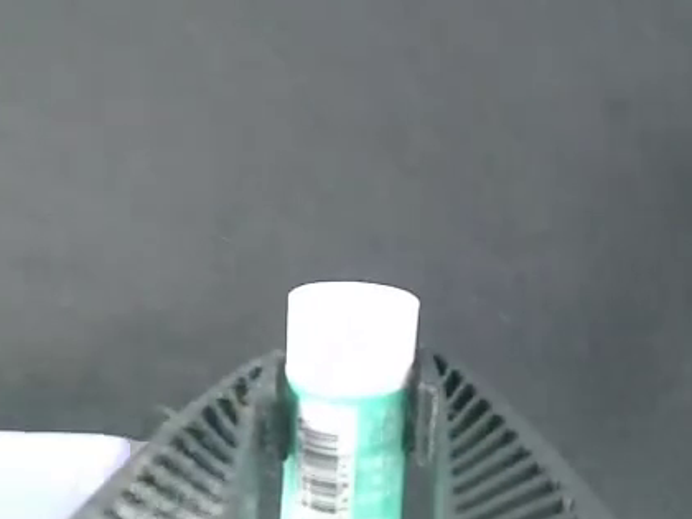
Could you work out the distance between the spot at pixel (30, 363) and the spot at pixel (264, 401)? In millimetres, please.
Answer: 212 millimetres.
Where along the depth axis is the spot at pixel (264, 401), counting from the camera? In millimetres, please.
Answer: 123 millimetres.
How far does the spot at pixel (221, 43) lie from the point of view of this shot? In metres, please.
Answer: 0.299 metres.
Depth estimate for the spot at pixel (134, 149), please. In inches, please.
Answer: 12.0 inches.
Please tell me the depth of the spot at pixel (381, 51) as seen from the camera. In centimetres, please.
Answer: 27.7 centimetres.
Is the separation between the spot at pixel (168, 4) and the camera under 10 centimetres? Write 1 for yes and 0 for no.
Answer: 0
